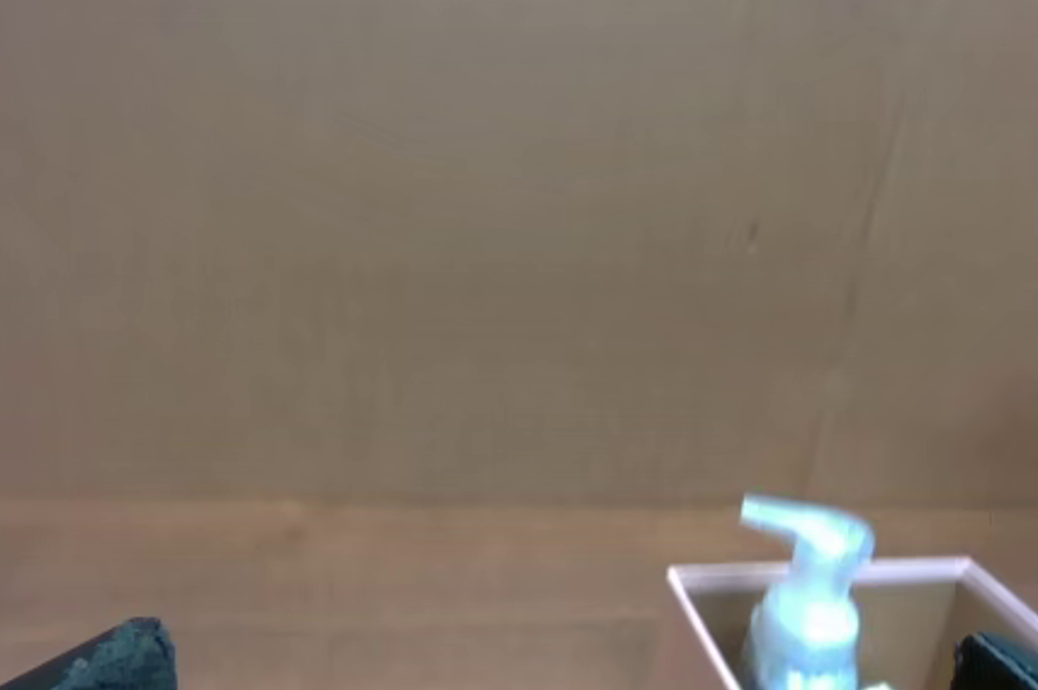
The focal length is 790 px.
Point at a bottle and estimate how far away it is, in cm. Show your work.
Pixel: (800, 645)
Edges: (742, 654), (854, 654)
Size in the image = 854 - 742 = 112 px
True size ≈ 4.8 cm
Depth = focal length × true size / size in the image = 790 × 4.8 / 112 = 33.9 cm
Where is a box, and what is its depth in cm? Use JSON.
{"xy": [932, 598], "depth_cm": 45.1}
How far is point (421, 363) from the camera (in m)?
0.61
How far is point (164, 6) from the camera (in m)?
0.49
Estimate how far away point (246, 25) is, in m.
0.50
